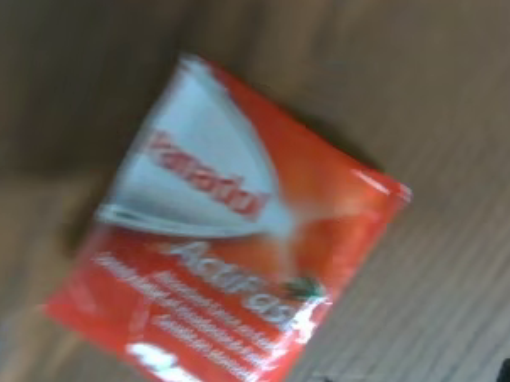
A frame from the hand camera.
the red packet how wide
No need to be exact.
Answer:
About 7 cm
distance camera the red packet
No need to be exact.
Answer:
About 15 cm
